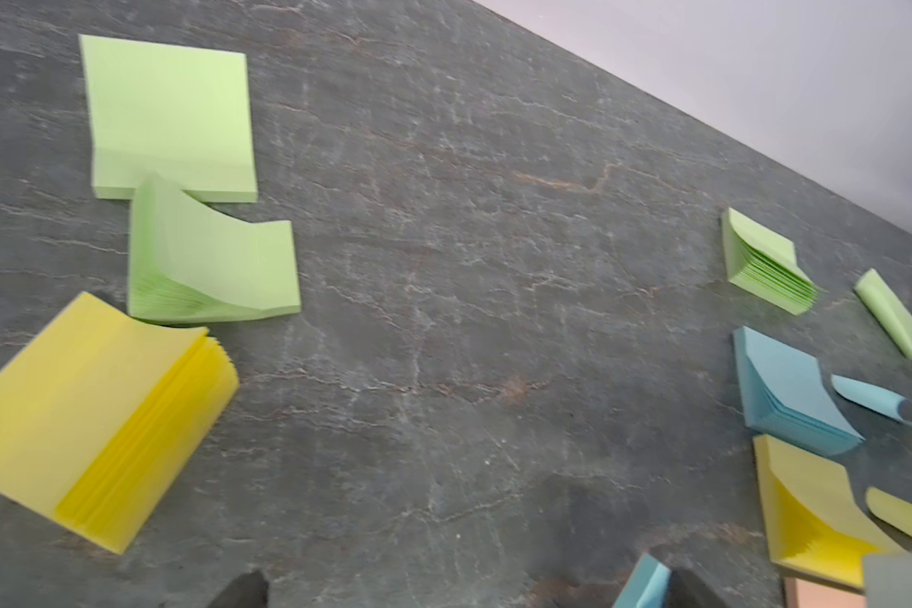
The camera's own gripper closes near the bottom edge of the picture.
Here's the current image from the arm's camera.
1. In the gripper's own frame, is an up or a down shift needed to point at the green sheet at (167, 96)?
up
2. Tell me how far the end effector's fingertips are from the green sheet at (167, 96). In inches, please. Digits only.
11
